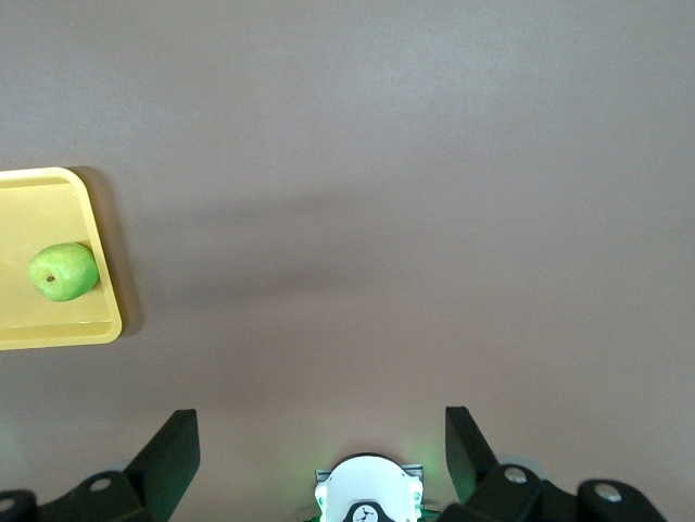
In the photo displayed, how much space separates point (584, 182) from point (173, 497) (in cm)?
60.1

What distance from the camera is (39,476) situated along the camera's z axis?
77.4cm

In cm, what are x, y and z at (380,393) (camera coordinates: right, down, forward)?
(5.0, 21.2, 68.4)

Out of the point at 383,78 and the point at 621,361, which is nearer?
the point at 383,78

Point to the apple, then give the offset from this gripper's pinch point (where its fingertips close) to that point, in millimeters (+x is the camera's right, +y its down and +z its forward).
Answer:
[64,271], offset (-375, -48, 399)

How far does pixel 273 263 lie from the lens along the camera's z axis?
620mm

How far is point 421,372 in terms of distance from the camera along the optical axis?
668 millimetres

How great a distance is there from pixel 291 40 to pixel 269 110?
0.291 feet

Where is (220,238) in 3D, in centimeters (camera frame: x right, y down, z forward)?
(-18.8, -3.5, 61.1)

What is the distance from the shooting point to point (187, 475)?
0.138 m

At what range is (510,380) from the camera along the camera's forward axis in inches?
26.24

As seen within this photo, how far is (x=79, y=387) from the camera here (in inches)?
27.80

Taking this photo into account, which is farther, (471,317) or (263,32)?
(471,317)

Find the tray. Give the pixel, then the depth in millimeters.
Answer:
(54, 327), 656 millimeters

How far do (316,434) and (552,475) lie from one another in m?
0.416

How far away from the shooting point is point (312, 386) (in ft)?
2.250

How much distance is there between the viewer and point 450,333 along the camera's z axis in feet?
2.114

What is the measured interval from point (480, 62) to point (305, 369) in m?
0.506
